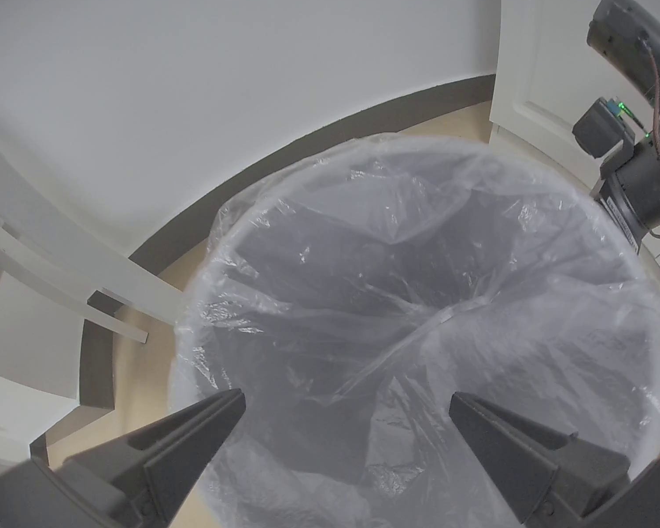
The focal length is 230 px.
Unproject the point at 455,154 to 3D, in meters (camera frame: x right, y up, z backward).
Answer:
(0.073, 0.067, -0.118)

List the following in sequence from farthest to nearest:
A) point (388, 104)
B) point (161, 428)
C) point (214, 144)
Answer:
1. point (388, 104)
2. point (214, 144)
3. point (161, 428)

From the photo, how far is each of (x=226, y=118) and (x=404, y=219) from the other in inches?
16.39

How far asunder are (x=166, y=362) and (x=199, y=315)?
423 mm

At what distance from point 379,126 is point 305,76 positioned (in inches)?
8.71

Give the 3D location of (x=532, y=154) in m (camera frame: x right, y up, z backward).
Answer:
(0.380, 0.220, -0.317)

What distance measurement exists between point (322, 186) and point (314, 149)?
42.6cm

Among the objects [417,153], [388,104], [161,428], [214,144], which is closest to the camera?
[161,428]

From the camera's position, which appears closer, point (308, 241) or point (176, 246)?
point (308, 241)

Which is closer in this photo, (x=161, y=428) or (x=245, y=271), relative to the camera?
(x=161, y=428)

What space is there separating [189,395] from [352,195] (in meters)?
0.139

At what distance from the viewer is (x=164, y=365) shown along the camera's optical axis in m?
0.381

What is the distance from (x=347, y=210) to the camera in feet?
0.467

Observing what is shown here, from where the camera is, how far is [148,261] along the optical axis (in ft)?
1.592

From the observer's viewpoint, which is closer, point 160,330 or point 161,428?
point 161,428

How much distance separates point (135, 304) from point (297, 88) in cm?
45.6

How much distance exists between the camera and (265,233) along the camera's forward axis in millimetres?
131

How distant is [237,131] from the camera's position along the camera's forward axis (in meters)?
0.402

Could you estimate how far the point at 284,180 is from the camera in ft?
0.429

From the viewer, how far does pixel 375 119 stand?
0.498 metres

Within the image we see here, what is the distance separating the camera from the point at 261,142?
0.441 metres

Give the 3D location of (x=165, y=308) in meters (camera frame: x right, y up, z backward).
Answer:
(-0.133, -0.033, -0.159)

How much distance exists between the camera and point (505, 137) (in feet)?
1.171
